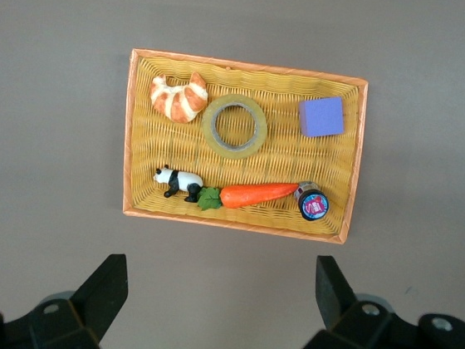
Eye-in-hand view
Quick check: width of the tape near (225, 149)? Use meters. It measures about 0.11 m.
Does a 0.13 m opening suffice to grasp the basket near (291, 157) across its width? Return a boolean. false
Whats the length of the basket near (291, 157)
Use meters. I'd say 0.40 m.
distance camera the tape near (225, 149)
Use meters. Estimated at 0.56 m.
